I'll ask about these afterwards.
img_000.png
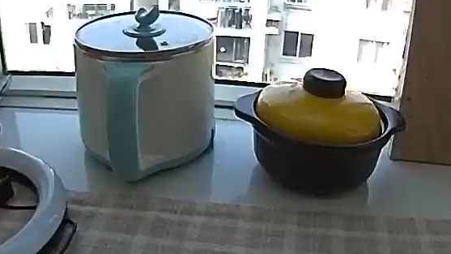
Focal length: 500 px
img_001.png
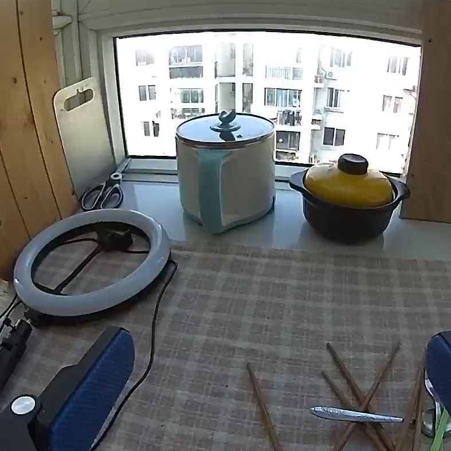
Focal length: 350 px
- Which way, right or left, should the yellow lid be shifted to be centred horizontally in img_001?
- left
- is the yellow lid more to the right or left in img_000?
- right
